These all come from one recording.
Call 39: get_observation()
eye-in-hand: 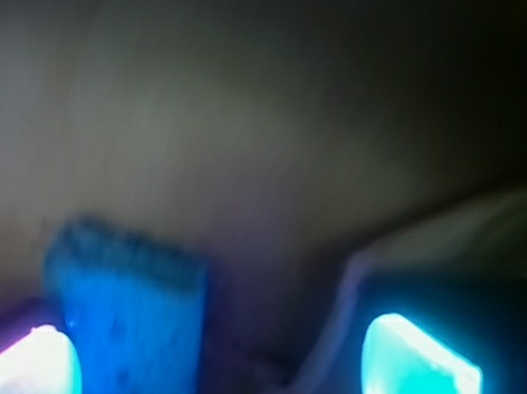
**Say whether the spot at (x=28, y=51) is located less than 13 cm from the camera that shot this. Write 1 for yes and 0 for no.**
1

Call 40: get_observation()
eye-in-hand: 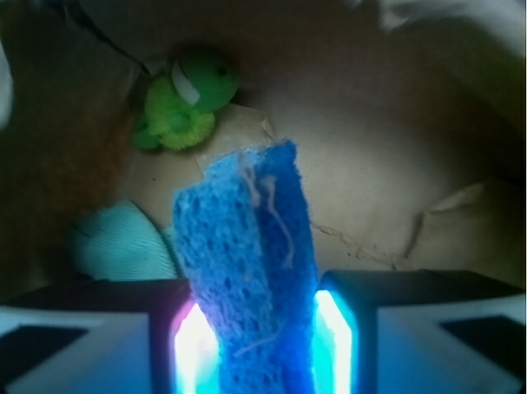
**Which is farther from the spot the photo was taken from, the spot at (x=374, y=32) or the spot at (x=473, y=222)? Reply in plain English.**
The spot at (x=473, y=222).

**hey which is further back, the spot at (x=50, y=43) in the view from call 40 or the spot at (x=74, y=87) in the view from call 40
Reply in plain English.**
The spot at (x=74, y=87) in the view from call 40, by depth.

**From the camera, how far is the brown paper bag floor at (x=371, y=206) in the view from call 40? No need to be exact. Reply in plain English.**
Depth: 17 cm.

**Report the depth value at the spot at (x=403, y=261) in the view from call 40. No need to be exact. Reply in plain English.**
I'd say 16 cm.

